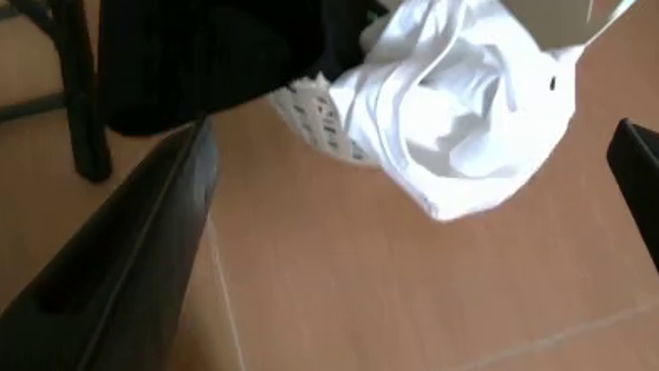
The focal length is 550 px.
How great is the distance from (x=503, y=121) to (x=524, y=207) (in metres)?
0.396

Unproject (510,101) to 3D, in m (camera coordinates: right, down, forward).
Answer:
(0.142, -0.065, 0.414)

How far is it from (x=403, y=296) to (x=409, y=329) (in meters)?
0.045

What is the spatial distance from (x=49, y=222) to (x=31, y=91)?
0.666 ft

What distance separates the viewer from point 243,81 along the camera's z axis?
44.3 centimetres

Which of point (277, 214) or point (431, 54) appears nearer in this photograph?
point (431, 54)

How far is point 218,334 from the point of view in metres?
0.751

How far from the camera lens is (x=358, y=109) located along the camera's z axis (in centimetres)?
45.6

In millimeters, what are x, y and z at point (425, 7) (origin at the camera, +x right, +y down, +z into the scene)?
(82, -151, 453)

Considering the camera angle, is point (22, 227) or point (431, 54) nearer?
point (431, 54)

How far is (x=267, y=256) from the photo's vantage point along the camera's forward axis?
0.770 m

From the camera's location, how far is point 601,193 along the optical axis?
777 mm

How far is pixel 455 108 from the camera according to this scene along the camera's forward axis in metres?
0.432

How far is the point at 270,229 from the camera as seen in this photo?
2.554ft

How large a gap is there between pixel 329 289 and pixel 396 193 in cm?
16.5

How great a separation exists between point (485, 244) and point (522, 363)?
0.167 meters

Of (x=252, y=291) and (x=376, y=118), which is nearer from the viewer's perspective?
(x=376, y=118)

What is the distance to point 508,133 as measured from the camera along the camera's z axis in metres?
0.423

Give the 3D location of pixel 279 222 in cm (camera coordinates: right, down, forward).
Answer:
(-6.8, 5.2, 78.0)

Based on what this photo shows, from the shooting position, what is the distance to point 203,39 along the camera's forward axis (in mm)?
455

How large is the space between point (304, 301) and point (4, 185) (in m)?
0.456
